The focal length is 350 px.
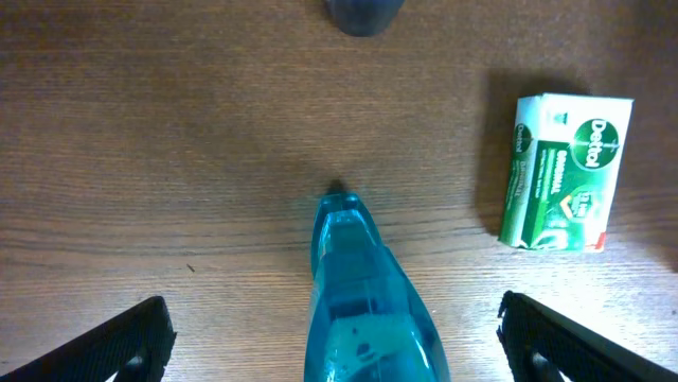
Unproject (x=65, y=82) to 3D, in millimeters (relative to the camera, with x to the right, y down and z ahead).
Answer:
(-154, -61, 191)

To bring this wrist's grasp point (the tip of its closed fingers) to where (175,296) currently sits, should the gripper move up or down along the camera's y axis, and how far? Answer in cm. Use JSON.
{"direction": "down", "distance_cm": 3.2}

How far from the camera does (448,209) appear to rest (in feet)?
0.70

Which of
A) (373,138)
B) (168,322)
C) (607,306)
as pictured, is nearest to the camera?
(168,322)

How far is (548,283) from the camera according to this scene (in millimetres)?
227

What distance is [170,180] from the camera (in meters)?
0.20

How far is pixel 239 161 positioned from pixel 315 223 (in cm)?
5.7

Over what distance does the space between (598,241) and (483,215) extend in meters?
0.06

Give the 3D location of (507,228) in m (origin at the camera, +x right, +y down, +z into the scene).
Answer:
(0.099, 0.022, 0.202)

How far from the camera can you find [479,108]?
0.676 feet

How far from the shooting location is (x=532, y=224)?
0.19m

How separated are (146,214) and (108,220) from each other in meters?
0.02

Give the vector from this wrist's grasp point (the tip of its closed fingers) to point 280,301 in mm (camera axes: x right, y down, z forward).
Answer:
(-37, 36, 123)

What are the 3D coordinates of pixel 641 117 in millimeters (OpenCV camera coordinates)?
(188, -46, 213)

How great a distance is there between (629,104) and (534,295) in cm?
12.7

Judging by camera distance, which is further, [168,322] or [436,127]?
[436,127]

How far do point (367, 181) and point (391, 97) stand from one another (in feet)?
0.17

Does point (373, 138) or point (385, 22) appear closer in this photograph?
point (385, 22)

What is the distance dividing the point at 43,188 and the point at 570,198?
301 mm

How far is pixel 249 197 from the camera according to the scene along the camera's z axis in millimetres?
207

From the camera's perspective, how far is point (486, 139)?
0.687ft

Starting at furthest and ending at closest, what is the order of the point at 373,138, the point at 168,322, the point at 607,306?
the point at 607,306 → the point at 373,138 → the point at 168,322

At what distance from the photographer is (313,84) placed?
19.9cm

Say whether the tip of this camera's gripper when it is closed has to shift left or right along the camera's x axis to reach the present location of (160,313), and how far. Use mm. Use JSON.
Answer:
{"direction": "left", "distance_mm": 46}

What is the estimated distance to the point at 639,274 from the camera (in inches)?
9.05

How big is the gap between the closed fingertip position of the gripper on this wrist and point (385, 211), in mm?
123
